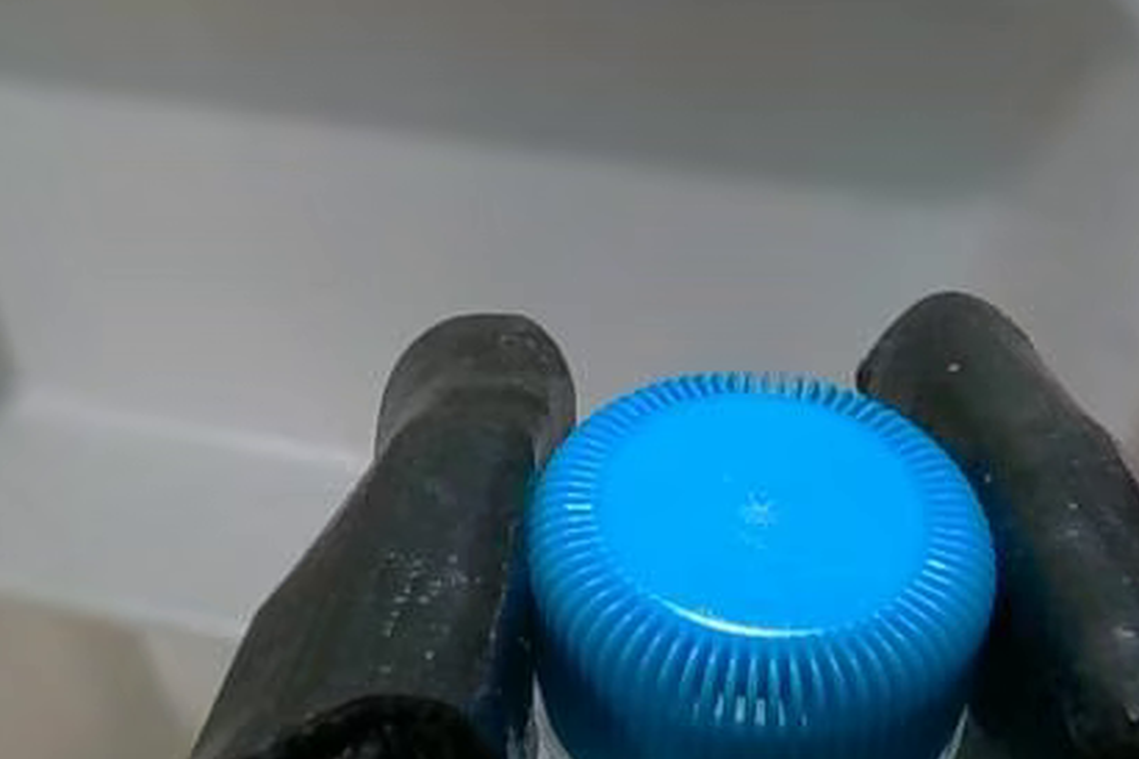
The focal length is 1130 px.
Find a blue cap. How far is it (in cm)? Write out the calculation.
Position in the image: (760, 555)
Opposite edges: (539, 610), (987, 610)
Span in the image = 987 - 539 = 448 px
True span ≈ 2.6 cm
Distance from the camera = focal length × true span / span in the image = 1130 × 2.6 / 448 = 6.6 cm
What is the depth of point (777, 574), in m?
0.065
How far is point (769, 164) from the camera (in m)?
0.231
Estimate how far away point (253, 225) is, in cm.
27.8
